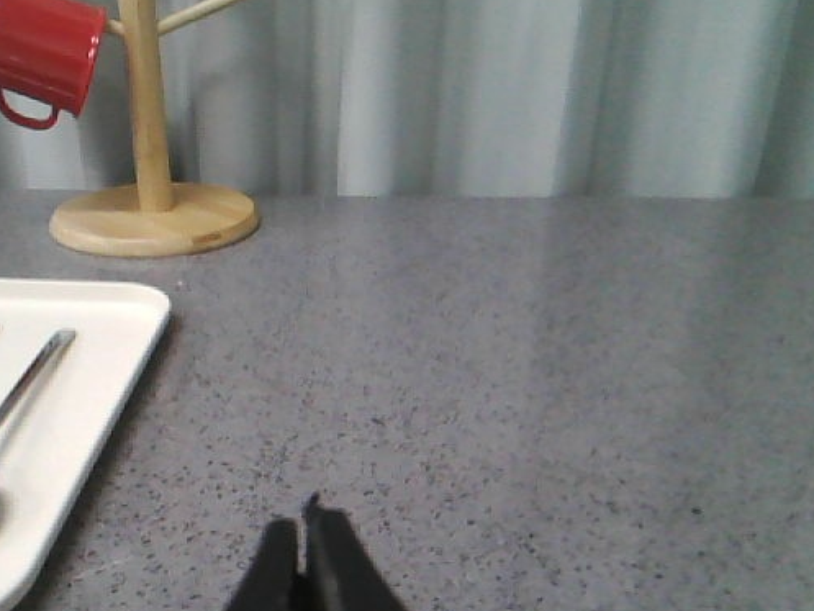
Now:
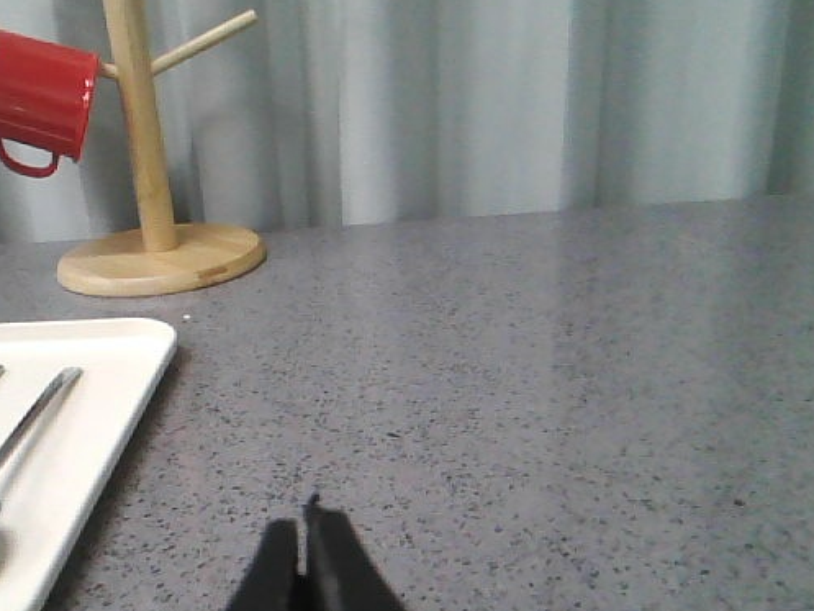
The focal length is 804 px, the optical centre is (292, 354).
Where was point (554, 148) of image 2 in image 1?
[551, 135]
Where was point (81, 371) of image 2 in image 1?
[75, 333]
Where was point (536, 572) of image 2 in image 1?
[503, 566]
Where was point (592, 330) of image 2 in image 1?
[573, 326]
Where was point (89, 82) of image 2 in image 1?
[95, 39]
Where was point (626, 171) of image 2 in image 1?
[619, 163]
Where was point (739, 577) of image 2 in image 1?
[690, 583]
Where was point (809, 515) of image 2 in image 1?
[760, 527]
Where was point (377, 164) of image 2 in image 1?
[376, 138]
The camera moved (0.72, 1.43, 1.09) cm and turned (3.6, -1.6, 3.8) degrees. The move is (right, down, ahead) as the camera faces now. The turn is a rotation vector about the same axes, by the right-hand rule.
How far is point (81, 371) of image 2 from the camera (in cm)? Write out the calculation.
Match in image 1: (75, 333)
Lens distortion: small
Corrected for the turn = (75, 333) rotated by (-3.6, 1.6, -3.8) degrees = (99, 397)
Shift in y = 397 − 371 = 26 px
Pixels from centre = 397 − 354 = 43 px
Depth = (focal length × move down − pixels from centre × move ahead) ÷ shift = (804 × 1.43 − 43 × 1.09) ÷ 26 = (1149.72 − 46.87) ÷ 26 = 1102.85 ÷ 26 = 42.4 cm
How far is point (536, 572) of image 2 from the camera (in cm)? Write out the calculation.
Match in image 1: (503, 566)
Lens distortion: small
Corrected for the turn = (503, 566) rotated by (-3.6, 1.6, -3.8) degrees = (547, 607)
Shift in y = 607 − 572 = 35 px
Pixels from centre = 607 − 354 = 253 px
Depth = (focal length × move down − pixels from centre × move ahead) ÷ shift = (804 × 1.43 − 253 × 1.09) ÷ 35 = (1149.72 − 275.77) ÷ 35 = 873.95 ÷ 35 = 25.0 cm
